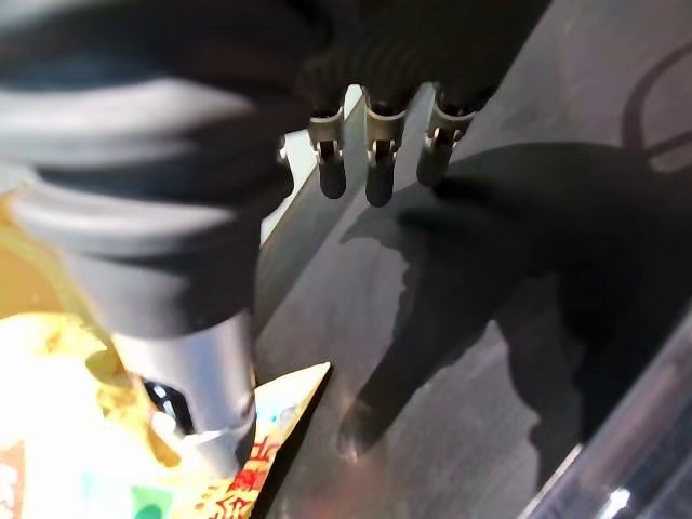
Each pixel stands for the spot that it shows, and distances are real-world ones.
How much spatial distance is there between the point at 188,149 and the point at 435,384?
0.392 ft

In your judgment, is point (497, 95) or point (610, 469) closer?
point (610, 469)

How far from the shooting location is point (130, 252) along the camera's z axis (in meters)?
0.054

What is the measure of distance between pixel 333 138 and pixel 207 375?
4.36 inches

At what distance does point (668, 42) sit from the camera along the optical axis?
112 mm

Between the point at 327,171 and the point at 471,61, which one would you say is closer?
the point at 471,61

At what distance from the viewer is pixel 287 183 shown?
6.6 centimetres

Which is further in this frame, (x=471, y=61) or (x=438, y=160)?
(x=438, y=160)

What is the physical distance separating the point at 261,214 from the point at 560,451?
0.342ft

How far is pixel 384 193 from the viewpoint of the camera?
17.5 centimetres

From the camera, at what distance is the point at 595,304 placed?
0.337 ft

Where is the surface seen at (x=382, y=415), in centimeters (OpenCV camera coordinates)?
(2.2, 5.9, 14.4)

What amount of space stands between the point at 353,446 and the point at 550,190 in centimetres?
12.9

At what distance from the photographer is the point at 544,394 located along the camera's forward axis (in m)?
0.104

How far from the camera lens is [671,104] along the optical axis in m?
0.105

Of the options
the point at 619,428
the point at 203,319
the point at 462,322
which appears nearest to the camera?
the point at 203,319

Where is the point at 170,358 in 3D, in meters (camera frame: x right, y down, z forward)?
(-0.033, 0.017, 0.070)

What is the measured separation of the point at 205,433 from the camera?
0.277ft

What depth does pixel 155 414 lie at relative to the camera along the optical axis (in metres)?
0.080

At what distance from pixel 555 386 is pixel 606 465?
2.2 cm

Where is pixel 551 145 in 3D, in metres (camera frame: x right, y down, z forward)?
(0.085, -0.050, 0.132)

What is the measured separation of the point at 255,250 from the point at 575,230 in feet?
0.352

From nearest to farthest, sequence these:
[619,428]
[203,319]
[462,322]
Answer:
[203,319] < [619,428] < [462,322]
